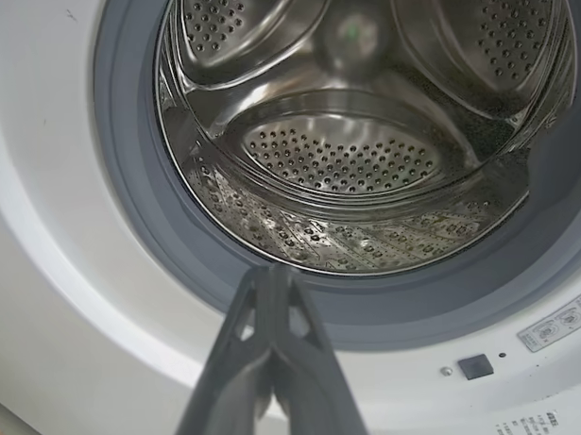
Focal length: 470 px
Kindly provide the distance between the surface at (117, 404) and the surface at (189, 283).
Answer:
0.168m
Check: the surface at (189, 283) nearer than 0.25m to camera?
Answer:
No
How far is the surface at (117, 404) from where the picture was taken?
Answer:
0.432m
In three-dimensional space, how far apart are the surface at (461, 332) and the surface at (231, 182)?
Answer:
0.451m
Can you tell how far the surface at (145, 4) is from the camera?
Answer:
0.270m
Report the depth value at the surface at (117, 63).
Answer:
0.288m
which is deeper the surface at (461, 332) or the surface at (131, 114)
Answer:
The surface at (461, 332)
